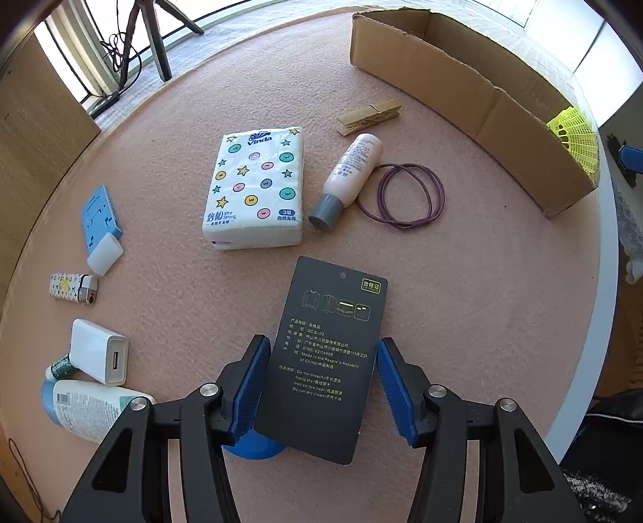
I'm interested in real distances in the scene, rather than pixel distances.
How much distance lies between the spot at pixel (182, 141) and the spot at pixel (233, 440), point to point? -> about 22.1 cm
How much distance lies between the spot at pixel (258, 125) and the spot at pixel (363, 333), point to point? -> about 17.4 cm
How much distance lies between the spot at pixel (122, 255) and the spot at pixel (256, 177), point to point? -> about 12.3 cm
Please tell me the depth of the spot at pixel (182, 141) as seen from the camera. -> about 17.9 cm
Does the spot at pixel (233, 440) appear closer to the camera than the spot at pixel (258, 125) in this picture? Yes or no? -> yes
